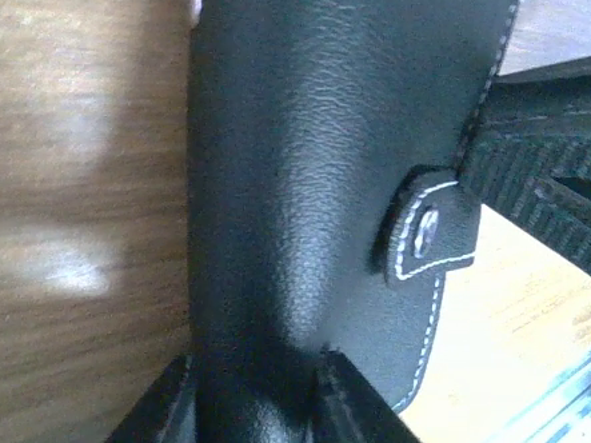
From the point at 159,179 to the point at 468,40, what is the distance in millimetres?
57

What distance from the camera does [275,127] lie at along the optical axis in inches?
2.57

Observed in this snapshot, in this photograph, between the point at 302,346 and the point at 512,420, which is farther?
the point at 512,420

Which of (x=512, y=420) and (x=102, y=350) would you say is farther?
(x=512, y=420)

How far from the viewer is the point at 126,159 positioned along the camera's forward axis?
74 millimetres

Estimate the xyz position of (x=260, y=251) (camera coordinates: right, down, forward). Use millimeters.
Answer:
(-5, 4, 70)

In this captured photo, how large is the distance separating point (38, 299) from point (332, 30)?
55mm

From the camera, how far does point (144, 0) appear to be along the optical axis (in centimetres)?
6.7

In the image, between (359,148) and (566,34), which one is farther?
(566,34)

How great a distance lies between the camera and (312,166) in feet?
0.229

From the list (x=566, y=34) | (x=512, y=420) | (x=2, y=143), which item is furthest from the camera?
(x=512, y=420)

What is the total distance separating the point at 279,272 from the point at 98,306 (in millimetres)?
30

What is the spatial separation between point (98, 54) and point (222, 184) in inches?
0.92

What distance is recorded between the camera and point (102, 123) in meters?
0.069

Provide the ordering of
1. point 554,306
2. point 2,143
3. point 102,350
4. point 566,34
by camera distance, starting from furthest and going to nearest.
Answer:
point 554,306 > point 566,34 > point 102,350 > point 2,143

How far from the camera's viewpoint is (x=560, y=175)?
0.324ft

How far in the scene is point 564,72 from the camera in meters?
0.108

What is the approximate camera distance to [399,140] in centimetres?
8.3

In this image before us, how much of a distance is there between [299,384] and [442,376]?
11.7 cm

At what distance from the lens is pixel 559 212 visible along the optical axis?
10.5cm

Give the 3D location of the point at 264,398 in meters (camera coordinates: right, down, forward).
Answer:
(-0.005, 0.026, 0.077)

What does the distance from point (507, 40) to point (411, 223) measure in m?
0.042

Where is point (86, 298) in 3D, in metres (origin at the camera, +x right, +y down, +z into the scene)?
(-0.032, 0.012, 0.078)
